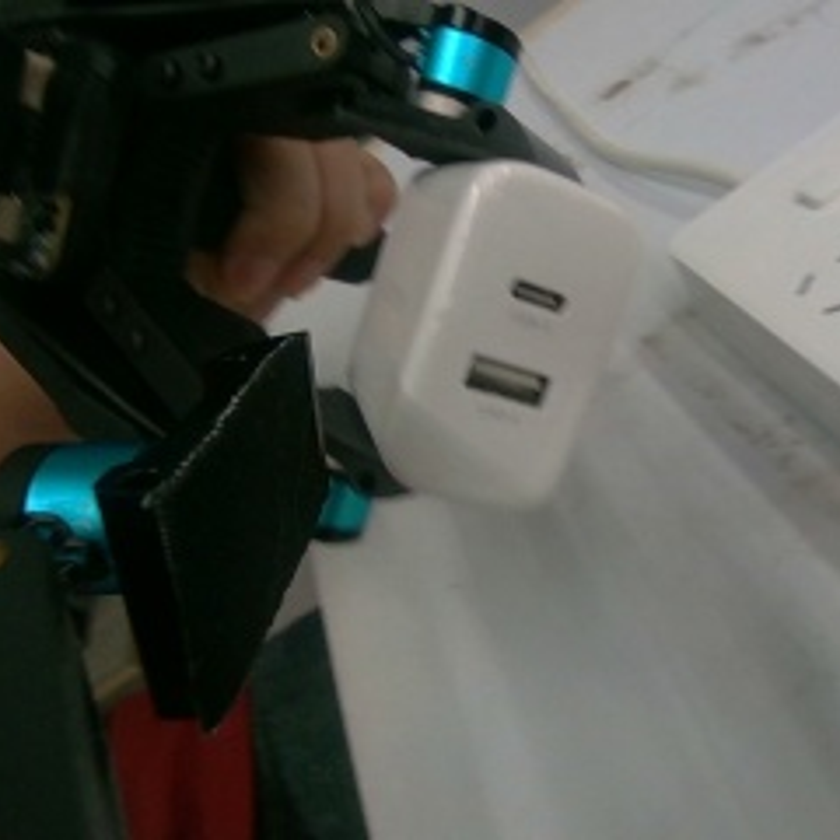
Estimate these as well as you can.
**i need the depth for the white UGREEN charger
Tell me briefly.**
Its depth is about 4.9 inches.

**Tell me the width of the white UGREEN charger in the real world. Tell me briefly.**
About 1.8 inches across.

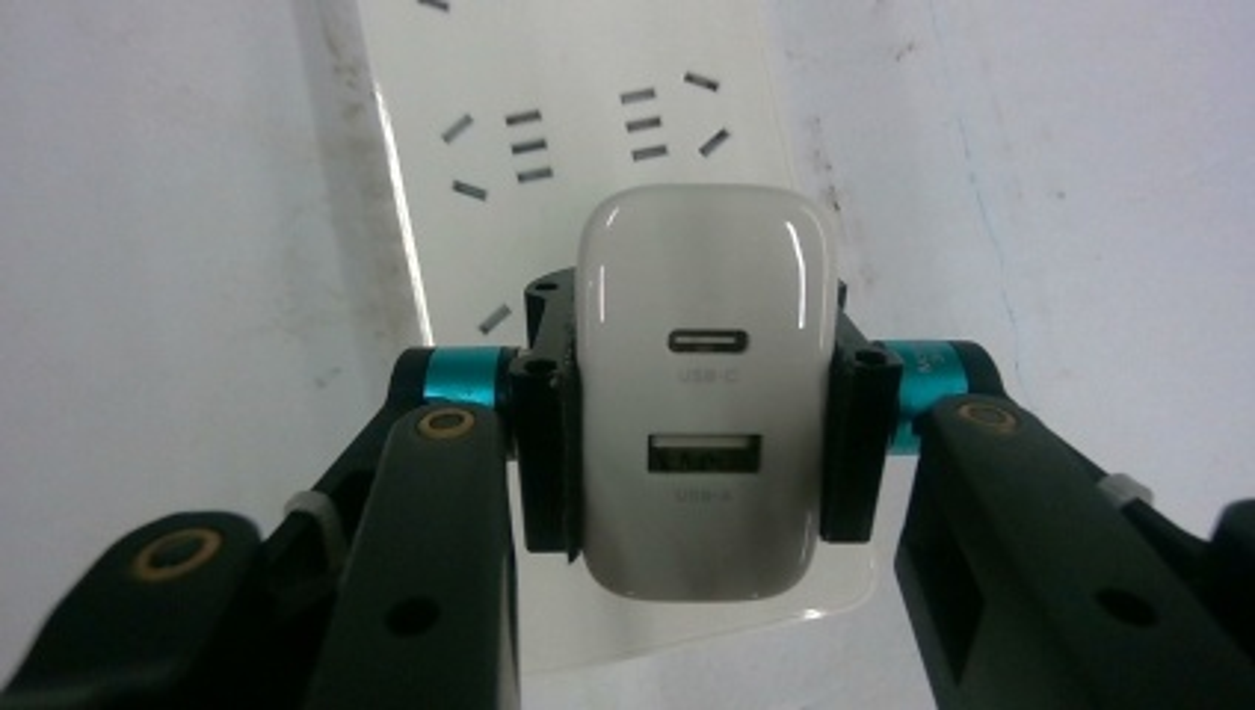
**i need the depth for the white UGREEN charger
Tell me briefly.**
Its depth is about 3.4 inches.

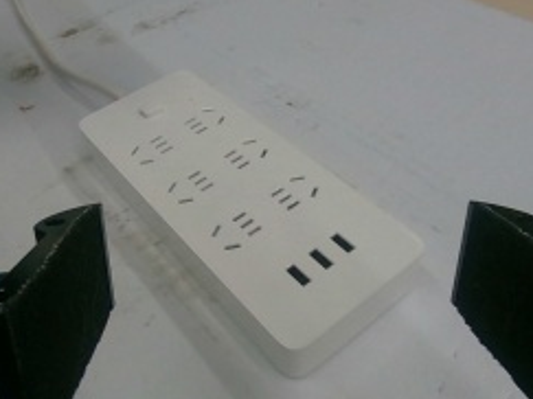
**i need the depth for the adapter
Tell me briefly.**
Its depth is about 8.8 inches.

